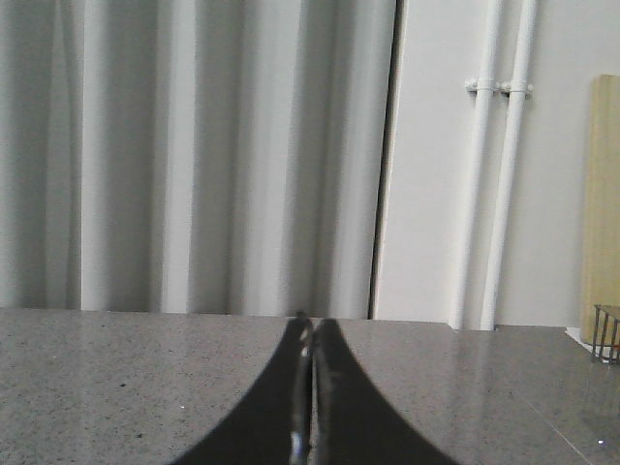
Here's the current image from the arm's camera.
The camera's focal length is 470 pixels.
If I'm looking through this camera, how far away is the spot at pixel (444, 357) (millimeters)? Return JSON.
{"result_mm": 596}
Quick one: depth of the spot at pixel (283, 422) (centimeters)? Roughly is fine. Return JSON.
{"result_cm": 7}
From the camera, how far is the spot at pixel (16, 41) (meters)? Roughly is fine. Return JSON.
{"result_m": 0.65}
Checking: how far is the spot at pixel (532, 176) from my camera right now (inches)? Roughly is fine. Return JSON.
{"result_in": 28}
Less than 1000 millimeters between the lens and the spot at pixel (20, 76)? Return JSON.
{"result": true}
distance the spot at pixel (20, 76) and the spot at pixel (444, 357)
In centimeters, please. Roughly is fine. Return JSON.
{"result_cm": 68}
